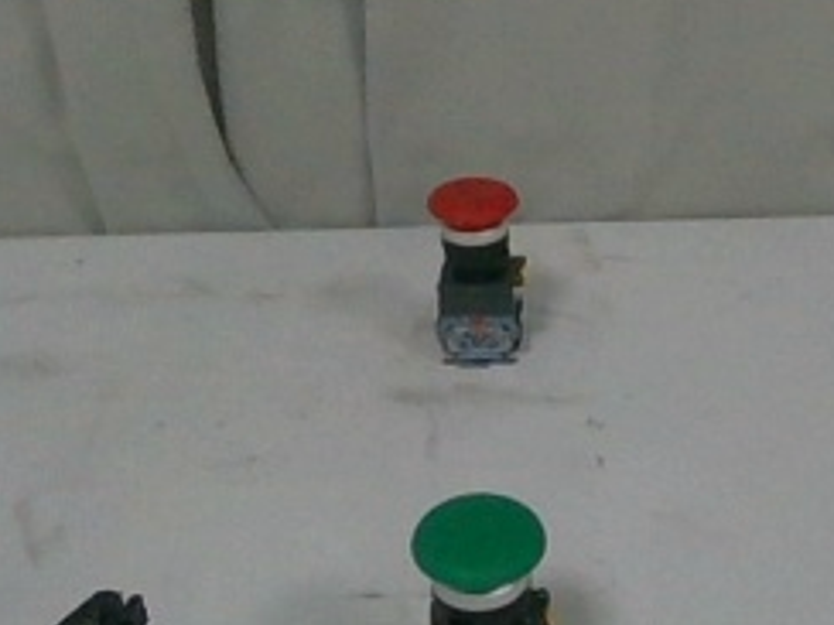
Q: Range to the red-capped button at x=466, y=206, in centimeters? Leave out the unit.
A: 56.8
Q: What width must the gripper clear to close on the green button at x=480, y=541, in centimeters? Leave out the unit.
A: 3.7
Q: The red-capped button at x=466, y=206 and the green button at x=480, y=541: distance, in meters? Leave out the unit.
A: 0.216
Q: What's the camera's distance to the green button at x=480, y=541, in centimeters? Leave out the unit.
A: 38.0
